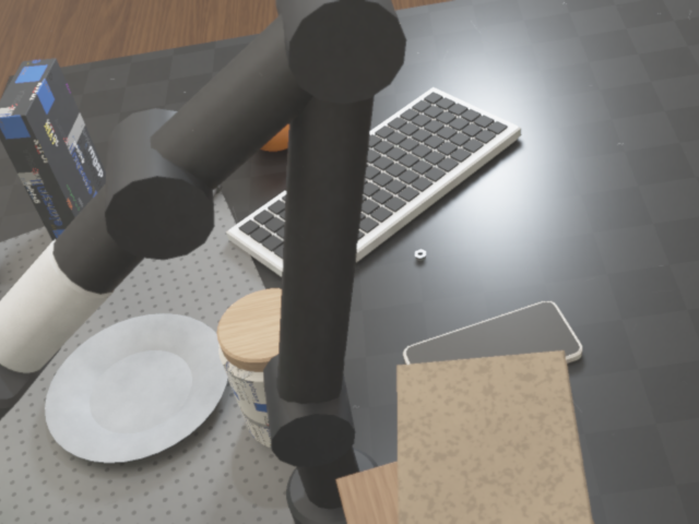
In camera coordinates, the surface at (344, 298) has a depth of 23.3 inches.
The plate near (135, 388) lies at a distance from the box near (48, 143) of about 10.1 inches.
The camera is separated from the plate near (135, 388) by 35.0 inches.
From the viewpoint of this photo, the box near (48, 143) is 37.8 inches away.
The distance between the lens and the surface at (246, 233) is 39.1 inches.
